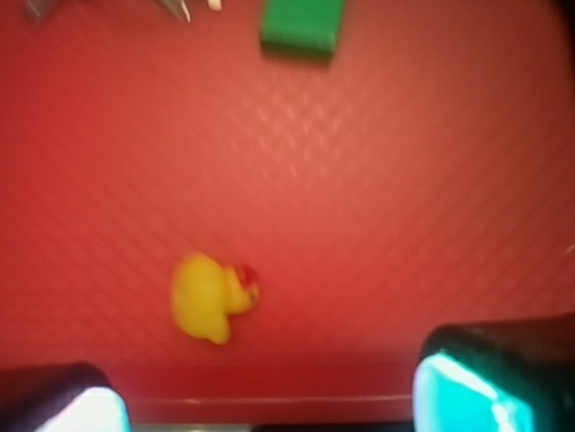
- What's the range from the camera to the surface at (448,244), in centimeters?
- Estimated at 16.5 centimeters.
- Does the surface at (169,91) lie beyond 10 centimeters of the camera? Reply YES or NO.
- YES
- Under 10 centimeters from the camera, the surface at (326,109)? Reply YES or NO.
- NO
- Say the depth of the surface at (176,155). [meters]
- It's roughly 0.169 meters from the lens.
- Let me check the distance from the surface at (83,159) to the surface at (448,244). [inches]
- Roughly 6.2 inches.
